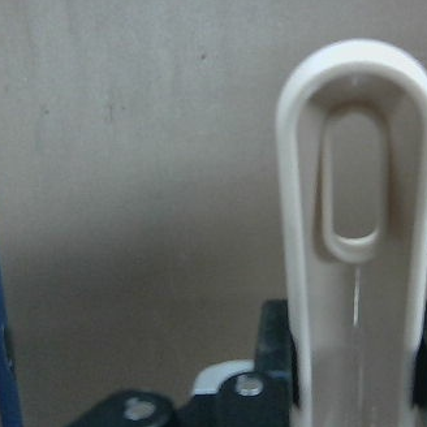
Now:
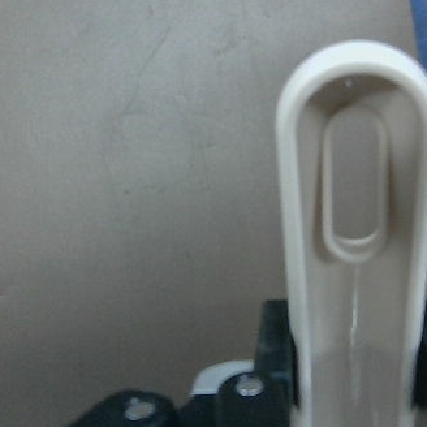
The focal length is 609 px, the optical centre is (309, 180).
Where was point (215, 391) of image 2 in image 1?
on the gripper
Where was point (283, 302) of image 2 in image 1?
on the gripper
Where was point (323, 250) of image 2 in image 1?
moved
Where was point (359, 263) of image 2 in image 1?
moved
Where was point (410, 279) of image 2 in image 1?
moved
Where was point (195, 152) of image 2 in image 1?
out of view
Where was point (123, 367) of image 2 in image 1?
out of view
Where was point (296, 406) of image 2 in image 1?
moved
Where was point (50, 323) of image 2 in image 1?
out of view
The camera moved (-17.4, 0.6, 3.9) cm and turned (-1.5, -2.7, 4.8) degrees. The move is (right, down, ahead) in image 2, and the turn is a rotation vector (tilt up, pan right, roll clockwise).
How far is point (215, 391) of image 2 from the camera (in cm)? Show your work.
Same point in image 1: it moves with the camera, so can't triangulate
Estimated depth ≈ 10.9 cm
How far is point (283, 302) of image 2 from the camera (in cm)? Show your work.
Same point in image 1: it moves with the camera, so can't triangulate
Estimated depth ≈ 15.1 cm
